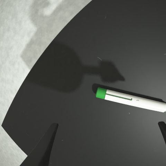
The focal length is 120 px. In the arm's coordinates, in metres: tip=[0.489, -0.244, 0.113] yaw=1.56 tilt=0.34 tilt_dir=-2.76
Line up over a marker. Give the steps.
Marker: at (133, 100)
Spot straight below the gripper: (112, 100)
Offset right in the picture ≈ 0.031 m
Offset up in the picture ≈ 0.005 m
Picture right, in the arm's axes = (cos(yaw), sin(yaw)) = (cos(1.56), sin(1.56)) = (0.011, 1.000)
Picture up, in the arm's axes = (-sin(yaw), cos(yaw)) = (-1.000, 0.011)
Move = offset right × picture right + offset up × picture up = 0.031 × (0.011, 1.000) + 0.005 × (-1.000, 0.011) = (-0.005, 0.031) m
Target = tip + move = (0.489, -0.244) + (-0.005, 0.031) = (0.484, -0.213) m
Length of the move = √((-0.005)² + 0.031²) = 0.031 m
Already lined up (within 0.02 m)? 0.031 ≥ 0.02, so no
